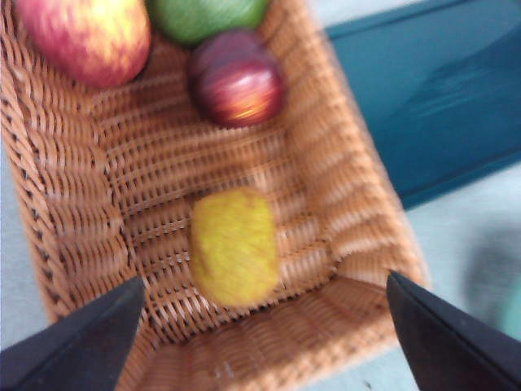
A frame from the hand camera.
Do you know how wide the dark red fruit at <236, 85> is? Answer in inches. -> Just about 2.3 inches.
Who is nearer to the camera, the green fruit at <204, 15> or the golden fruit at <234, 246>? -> The golden fruit is closer to the camera.
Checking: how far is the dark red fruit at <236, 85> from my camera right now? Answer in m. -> Its depth is about 0.226 meters.
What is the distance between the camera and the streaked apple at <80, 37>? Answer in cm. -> Approximately 21.2 centimeters.
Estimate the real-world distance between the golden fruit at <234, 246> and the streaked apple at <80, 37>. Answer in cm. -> I'd say 14.8 centimeters.
